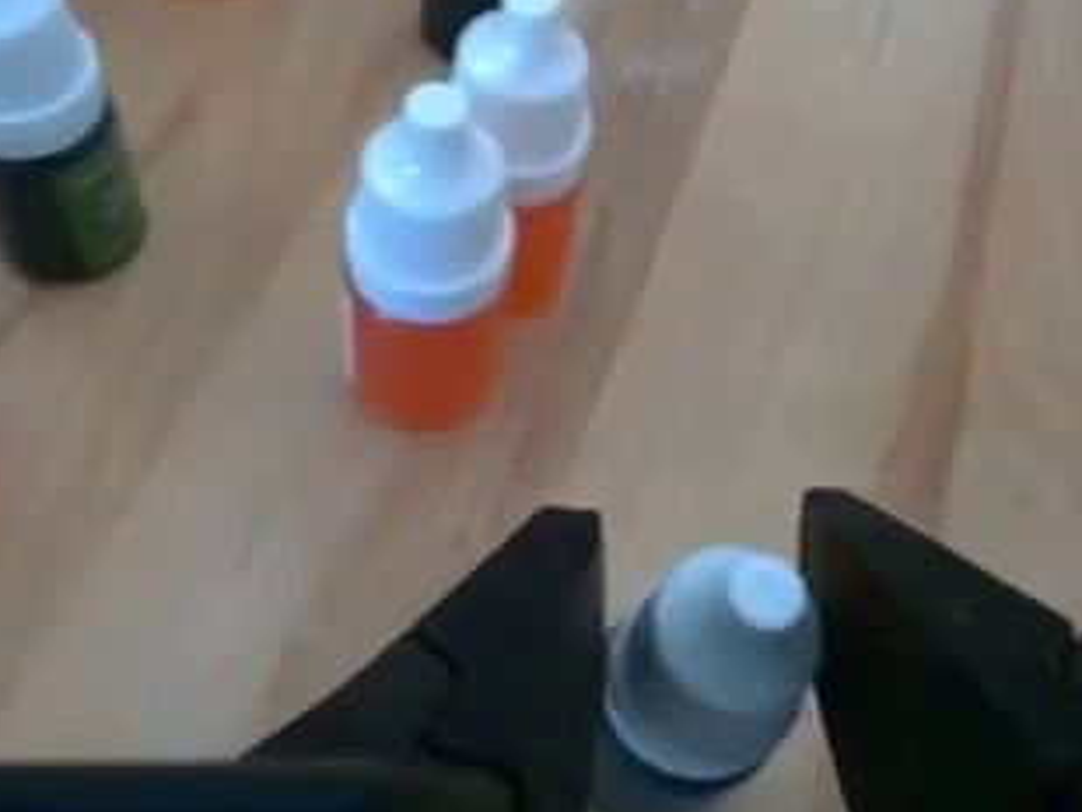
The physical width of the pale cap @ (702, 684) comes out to 17 mm.
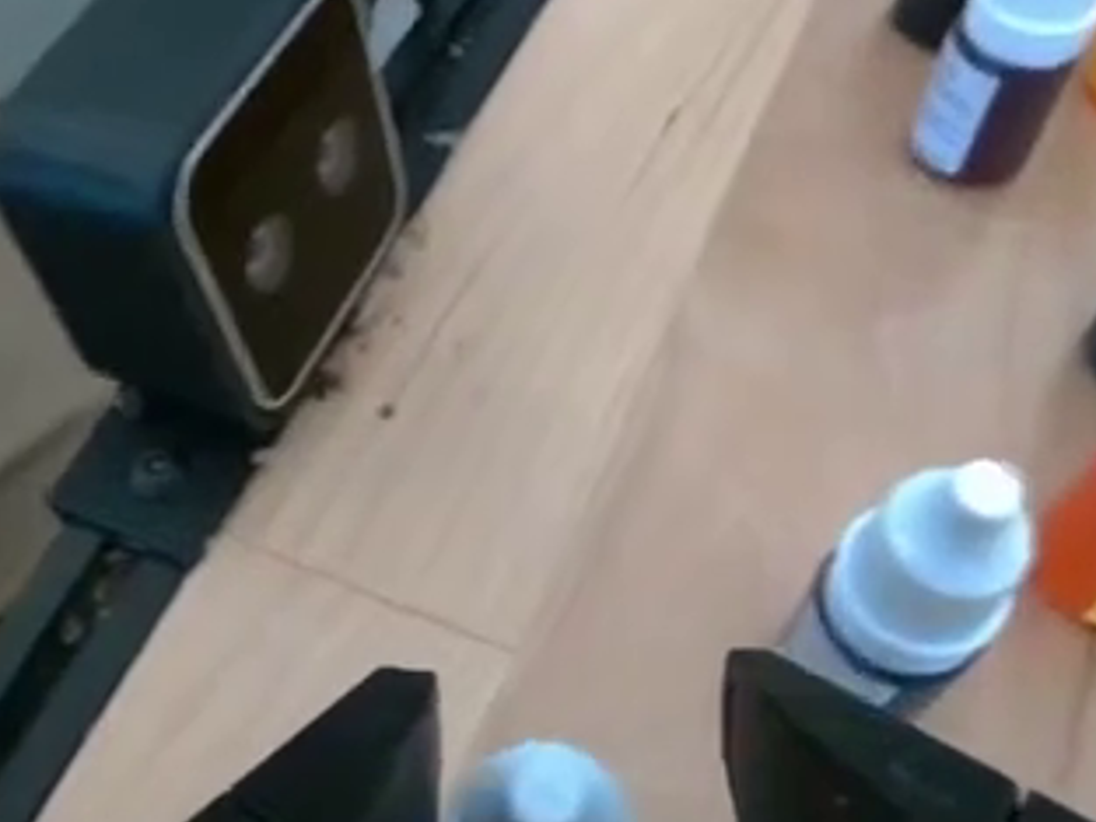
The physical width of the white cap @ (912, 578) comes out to 17 mm.
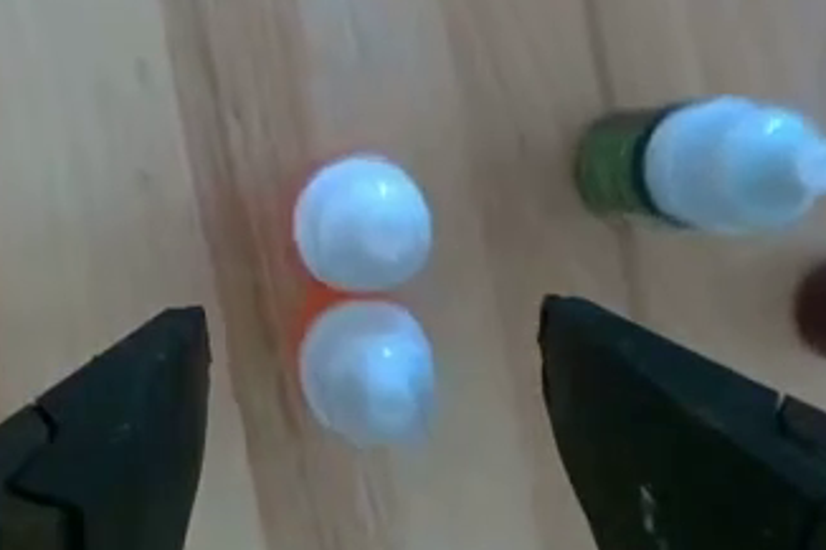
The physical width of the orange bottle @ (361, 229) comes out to 17 mm.
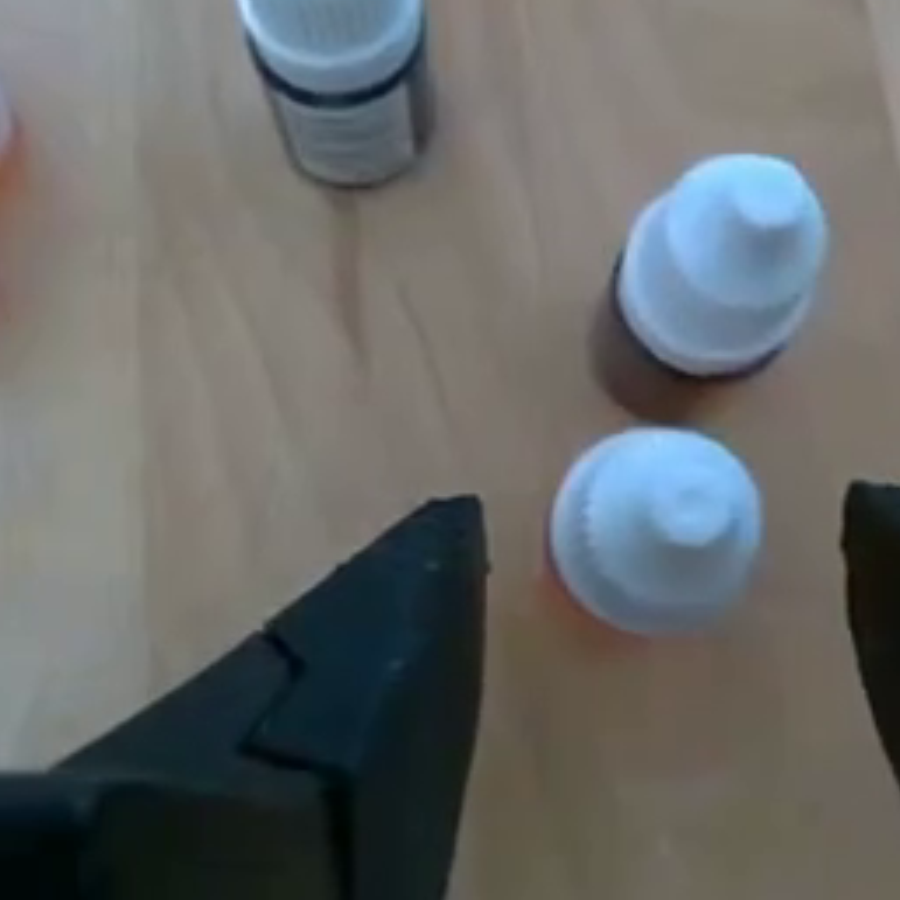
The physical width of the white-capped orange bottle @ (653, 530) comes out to 22 mm.
